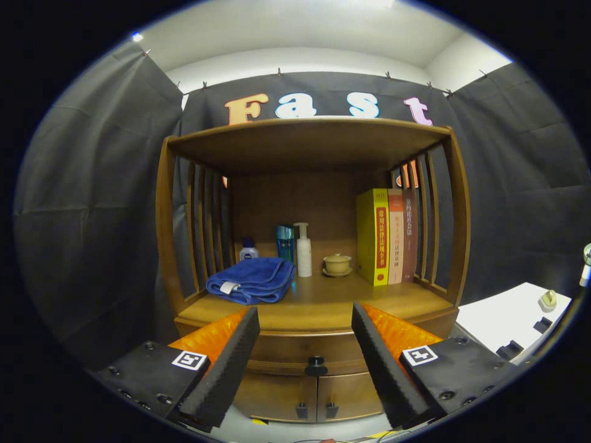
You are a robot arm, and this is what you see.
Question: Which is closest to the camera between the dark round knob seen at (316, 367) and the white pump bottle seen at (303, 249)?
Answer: dark round knob

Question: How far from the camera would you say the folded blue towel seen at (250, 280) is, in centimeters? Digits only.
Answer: 42.4

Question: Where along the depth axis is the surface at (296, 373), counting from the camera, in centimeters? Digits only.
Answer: 27.1

